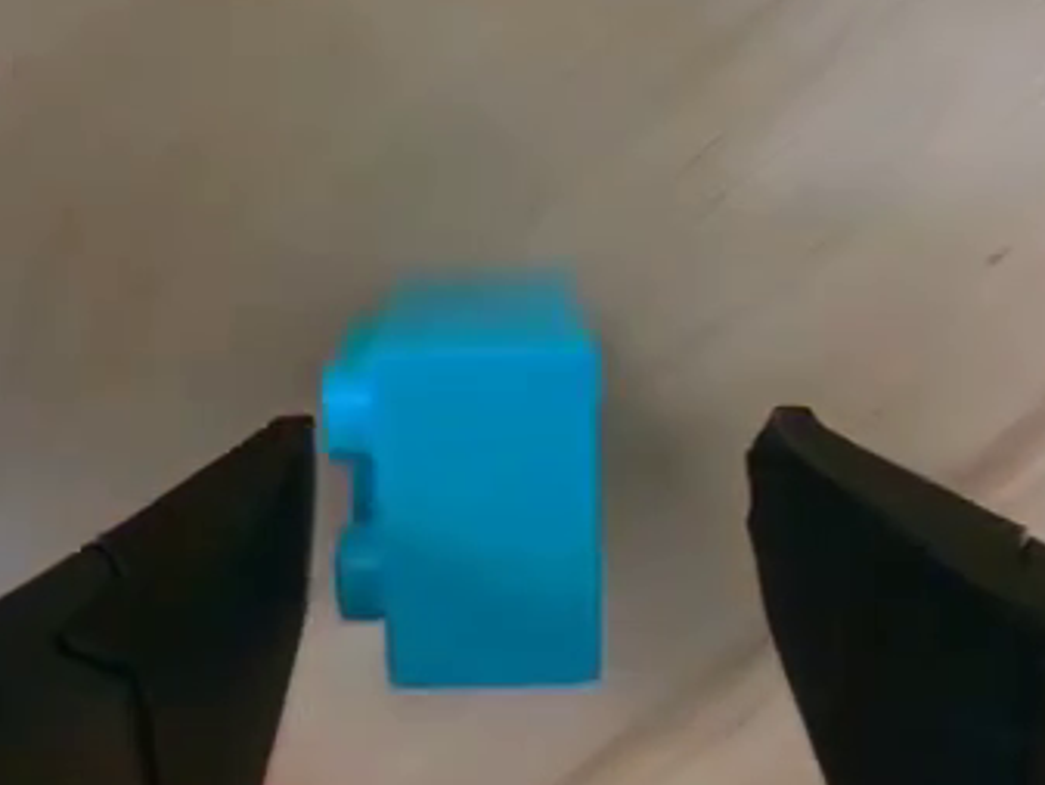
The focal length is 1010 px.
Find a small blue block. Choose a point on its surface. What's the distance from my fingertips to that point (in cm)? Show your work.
Where the fingertips would meet: pixel (529, 452), depth: about 11.0 cm
Small blue block: pixel (466, 370), depth: about 8.5 cm
Forward = object depth - fingertip depth = 8.5 - 11.0 = -2.5 cm
Right of the fingertips: about -0.8 cm
Down from the fingertips: about -1.1 cm
Distance = sqrt(forward^2 + right^2 + down^2) = sqrt((-2.5)^2 + (-0.8)^2 + (-1.1)^2) = 2.8 cm
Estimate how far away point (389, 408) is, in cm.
8.6
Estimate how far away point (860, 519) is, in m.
0.08
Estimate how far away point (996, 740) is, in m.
0.06
